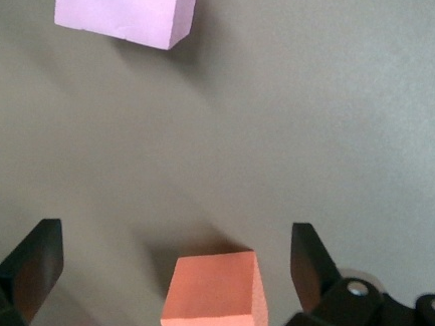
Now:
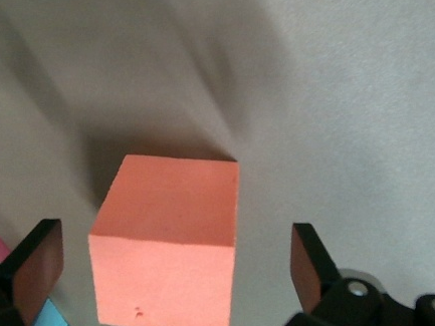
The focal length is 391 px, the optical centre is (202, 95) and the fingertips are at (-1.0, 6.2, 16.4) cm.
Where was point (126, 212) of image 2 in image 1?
[182, 300]
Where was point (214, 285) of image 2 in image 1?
out of view
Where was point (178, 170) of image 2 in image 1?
[214, 263]
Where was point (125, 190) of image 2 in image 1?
[180, 284]
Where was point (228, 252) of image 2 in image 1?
[249, 318]
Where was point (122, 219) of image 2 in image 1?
[180, 305]
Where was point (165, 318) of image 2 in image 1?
out of view
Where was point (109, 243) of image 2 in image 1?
[173, 323]
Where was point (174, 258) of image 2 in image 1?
out of view
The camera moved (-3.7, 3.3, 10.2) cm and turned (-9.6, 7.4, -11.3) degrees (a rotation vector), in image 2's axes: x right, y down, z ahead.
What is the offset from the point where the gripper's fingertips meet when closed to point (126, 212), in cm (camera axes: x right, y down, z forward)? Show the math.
In image 1: (182, 300)
Lens distortion: small
Without the rotation = (182, 300) rotated by (9.6, -7.4, 11.3) degrees = (102, 214)
Disparity in x = 102 - 126 = -24 px
Pixels from centre = 102 - 202 = -100 px
Depth = (focal length × move right - pixels from centre × move ahead) / disparity = (391 × (-3.7) - (-100) × 10.2) / (-24) = (-1446.7 - (-1020)) / (-24) = -426.7 / (-24) = 17.8 cm
Right of the camera = (x - centre x) × depth / focal length = (126 - 202) × 17.8 / 391 = -3.5 cm
Down from the camera = (y - centre y) × depth / focal length = (212 - 95) × 17.8 / 391 = 5.3 cm
Offset = (right, down, depth) - fingertips = (-3.5, 5.3, 17.8) - (-1.0, 6.2, 16.4) = (-2.5, -0.9, 1.4) cm
If I closed now, would that point be between the fingertips? no
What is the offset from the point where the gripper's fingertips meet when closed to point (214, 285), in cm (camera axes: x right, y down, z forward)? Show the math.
In image 1: out of view, so can't triangulate
Estimated depth ≈ 16.3 cm
Right of the camera = (x - centre x) × depth / focal length = (214 - 202) × 16.3 / 391 = 0.5 cm
Down from the camera = (y - centre y) × depth / focal length = (285 - 95) × 16.3 / 391 = 7.9 cm
Offset = (right, down, depth) - fingertips = (0.5, 7.9, 16.3) - (-1.0, 6.2, 16.4) = (1.5, 1.7, -0.1) cm
If I closed now, would that point be between the fingertips? maybe
